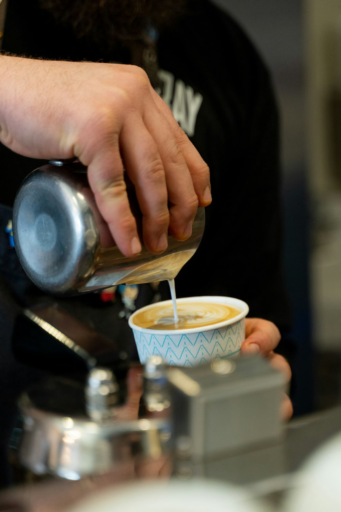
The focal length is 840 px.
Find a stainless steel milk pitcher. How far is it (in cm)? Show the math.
Pixel: (82, 237)
Edge pixels: (14, 209), (175, 275)
Apparent size = √((175 − 14)² + (275 − 209)²) = 174 px
True size ≈ 11.1 cm
Distance from the camera = focal length × true size / apparent size = 840 × 11.1 / 174 = 53.6 cm
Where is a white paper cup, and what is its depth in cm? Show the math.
Pixel: (193, 338)
Edge pixels: (137, 346), (244, 327)
Apparent size = √((244 − 137)² + (346 − 327)²) = 109 px
True size ≈ 7.2 cm
Distance from the camera = focal length × true size / apparent size = 840 × 7.2 / 109 = 55.5 cm
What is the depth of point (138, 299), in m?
0.79
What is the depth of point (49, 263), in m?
0.54
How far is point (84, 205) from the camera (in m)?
0.51
